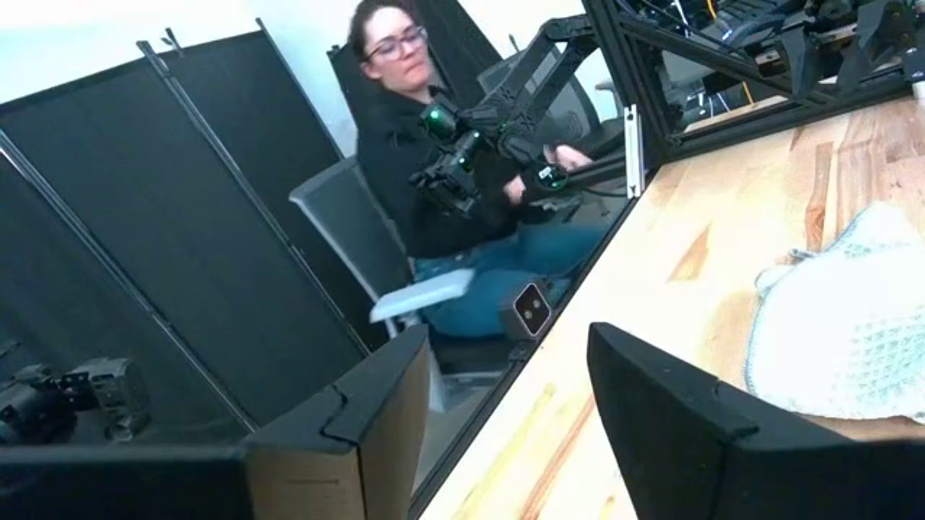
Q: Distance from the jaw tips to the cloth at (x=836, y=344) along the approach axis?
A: 139mm from the fingertips.
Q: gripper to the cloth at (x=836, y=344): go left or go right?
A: Right!
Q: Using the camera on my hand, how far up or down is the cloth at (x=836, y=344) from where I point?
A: Just 84mm down.
